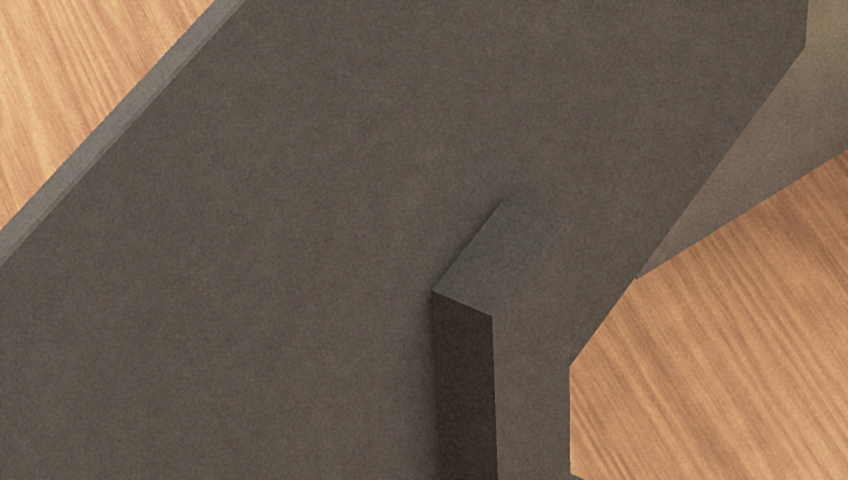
**Question:** Does the gap between the lens and the point at x=757, y=132 exceed 300 cm?
**Answer:** No

**Question:** What is the distance between the camera and the point at x=720, y=43?
**Answer:** 126 cm.

**Question:** which is deeper the point at x=461, y=141 or the point at x=763, y=179
**Answer:** The point at x=763, y=179 is more distant.

**Question:** Which has the larger distance to the camera, the point at x=401, y=246 or the point at x=677, y=239?
**Answer:** The point at x=677, y=239.

**Question:** How far does the point at x=507, y=216 lie from the point of view of this shot?
**Answer:** Maybe 110 cm.

**Question:** What's the distance between the point at x=677, y=239 and the point at x=507, y=216?
**Answer:** 36 cm

**Question:** Distance of the point at x=401, y=246 relative to the point at x=720, y=43?
**Answer:** The distance is about 27 cm.

